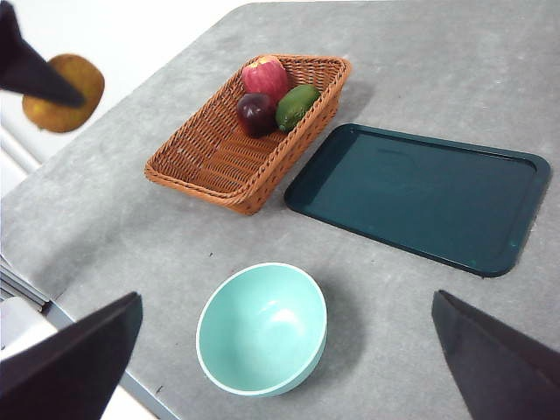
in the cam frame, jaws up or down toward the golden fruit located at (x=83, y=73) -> Up
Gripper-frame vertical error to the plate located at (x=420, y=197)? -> Down: 7.6 centimeters
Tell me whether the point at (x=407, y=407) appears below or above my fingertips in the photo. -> Below
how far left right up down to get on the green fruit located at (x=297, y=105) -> Right: 1.5 centimeters / up: 1.0 centimeters
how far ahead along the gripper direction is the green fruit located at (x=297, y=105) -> Roughly 44.5 centimeters
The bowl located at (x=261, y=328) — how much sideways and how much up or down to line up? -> Left: 2.6 centimeters / down: 17.8 centimeters
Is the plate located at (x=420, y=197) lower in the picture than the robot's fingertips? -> No
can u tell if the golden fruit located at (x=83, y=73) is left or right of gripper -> Left
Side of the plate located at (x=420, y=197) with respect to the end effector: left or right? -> Right
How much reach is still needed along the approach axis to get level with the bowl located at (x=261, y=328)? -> Roughly 21.5 centimeters
